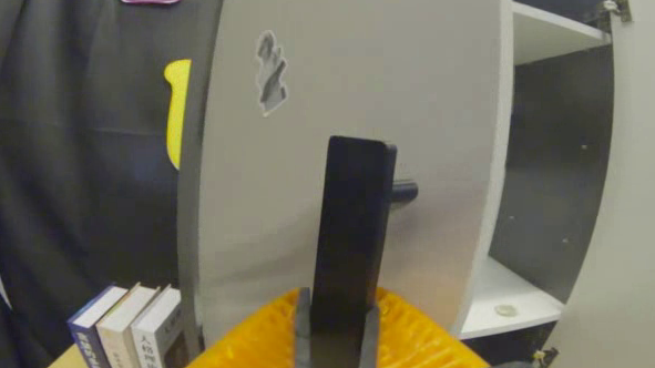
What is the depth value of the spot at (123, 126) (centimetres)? roughly 17.9 cm
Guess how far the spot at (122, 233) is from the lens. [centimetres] roughly 19.5 cm
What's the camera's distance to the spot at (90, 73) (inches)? roughly 6.7 in
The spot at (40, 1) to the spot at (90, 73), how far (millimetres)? roughly 83 mm
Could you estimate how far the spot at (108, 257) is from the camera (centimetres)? roughly 19.7 cm
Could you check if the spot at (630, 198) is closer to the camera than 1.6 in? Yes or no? no
